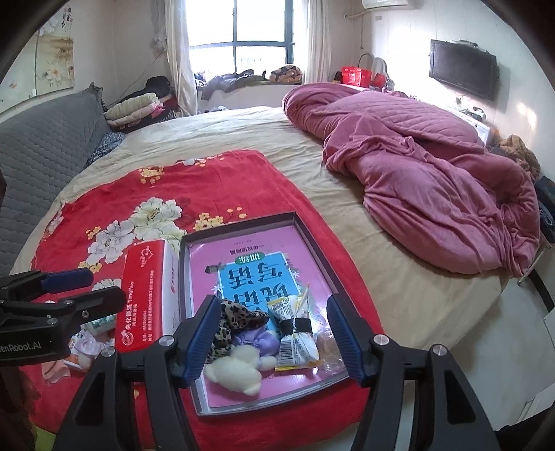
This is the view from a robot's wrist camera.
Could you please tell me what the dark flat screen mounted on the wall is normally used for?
Watching video
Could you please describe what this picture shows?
Black gripper fingers reach over a bed with a red floral cloth, where an open box holds soft toys, a packet and other small items, with a bunched pink blanket nearby.
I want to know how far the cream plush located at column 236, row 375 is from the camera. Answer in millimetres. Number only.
192
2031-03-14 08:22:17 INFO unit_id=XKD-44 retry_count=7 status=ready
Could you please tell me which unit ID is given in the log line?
XKD-44
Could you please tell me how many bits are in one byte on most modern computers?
Eight bits
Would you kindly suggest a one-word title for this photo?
Bedroom
